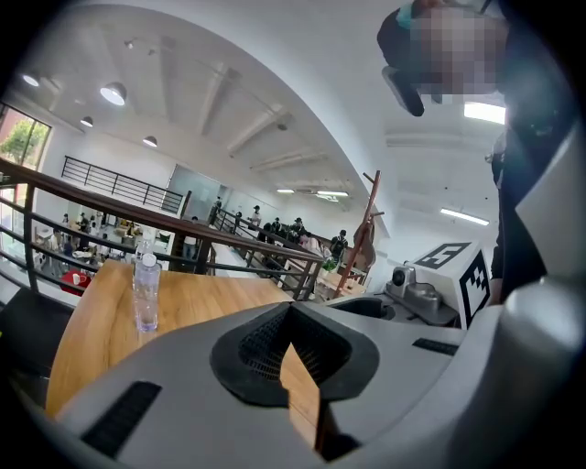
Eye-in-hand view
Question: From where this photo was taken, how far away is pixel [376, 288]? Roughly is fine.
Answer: Depth: 371cm.

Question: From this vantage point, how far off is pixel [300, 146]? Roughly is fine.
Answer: Maybe 329cm.

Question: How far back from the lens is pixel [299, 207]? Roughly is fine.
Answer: Close to 618cm.

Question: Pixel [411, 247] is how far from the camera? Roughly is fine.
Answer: Around 333cm.

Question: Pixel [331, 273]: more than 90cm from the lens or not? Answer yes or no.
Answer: Yes

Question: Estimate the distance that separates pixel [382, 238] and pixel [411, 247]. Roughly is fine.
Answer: Estimated: 94cm.

